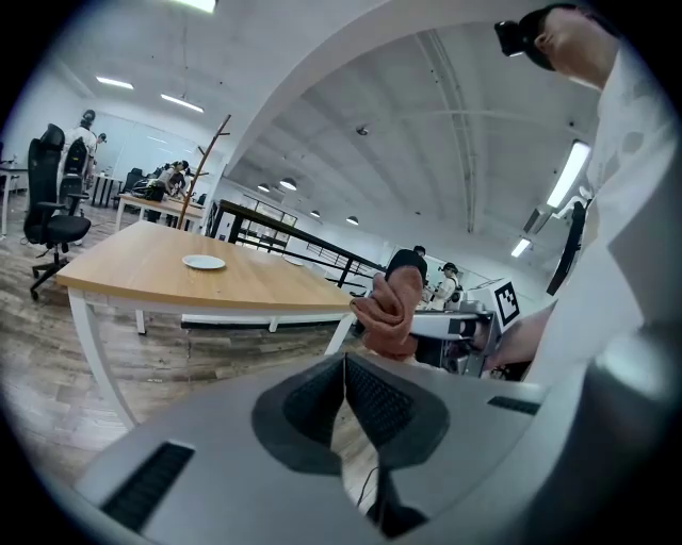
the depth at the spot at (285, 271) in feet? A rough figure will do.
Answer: about 3 ft
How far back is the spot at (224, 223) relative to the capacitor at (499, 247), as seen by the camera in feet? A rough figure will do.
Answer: not found
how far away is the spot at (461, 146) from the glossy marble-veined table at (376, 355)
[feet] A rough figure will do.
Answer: not in the image
